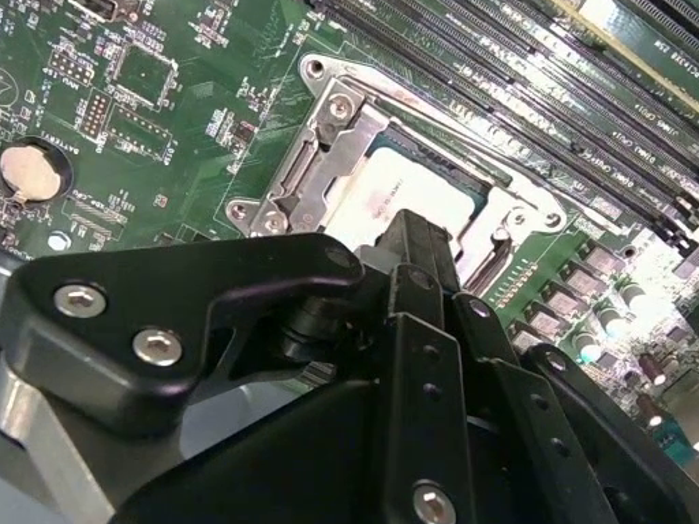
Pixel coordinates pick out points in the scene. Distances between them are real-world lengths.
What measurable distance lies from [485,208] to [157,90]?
11.4 centimetres

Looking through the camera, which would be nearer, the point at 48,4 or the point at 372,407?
the point at 372,407

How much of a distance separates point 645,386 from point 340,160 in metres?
0.159

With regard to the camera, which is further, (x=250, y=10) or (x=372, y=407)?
(x=250, y=10)

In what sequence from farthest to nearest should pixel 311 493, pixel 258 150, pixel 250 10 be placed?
pixel 258 150, pixel 250 10, pixel 311 493

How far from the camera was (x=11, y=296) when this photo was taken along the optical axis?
6.9cm

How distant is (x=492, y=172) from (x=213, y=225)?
100mm

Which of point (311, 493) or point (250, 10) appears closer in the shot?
point (311, 493)

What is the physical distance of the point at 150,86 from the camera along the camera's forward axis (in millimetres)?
178

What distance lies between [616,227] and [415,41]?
9.5 centimetres

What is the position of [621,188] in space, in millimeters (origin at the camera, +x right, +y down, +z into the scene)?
(93, -25, 179)

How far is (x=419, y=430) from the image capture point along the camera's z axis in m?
0.073

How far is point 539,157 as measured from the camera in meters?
0.176

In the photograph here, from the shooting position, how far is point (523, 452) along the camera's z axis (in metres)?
0.080

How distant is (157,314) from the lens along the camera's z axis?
7.6 cm

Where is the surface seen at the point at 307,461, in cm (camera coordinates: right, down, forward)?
(-0.5, 2.6, 7.0)

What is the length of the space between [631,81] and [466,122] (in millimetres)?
52

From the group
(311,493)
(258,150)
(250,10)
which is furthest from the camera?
(258,150)

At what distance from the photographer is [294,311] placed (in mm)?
105

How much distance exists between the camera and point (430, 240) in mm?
147

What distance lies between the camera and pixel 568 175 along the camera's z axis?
179 millimetres

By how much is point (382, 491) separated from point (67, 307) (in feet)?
0.150

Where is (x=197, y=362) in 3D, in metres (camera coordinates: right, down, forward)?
(-0.020, 0.013, 0.072)
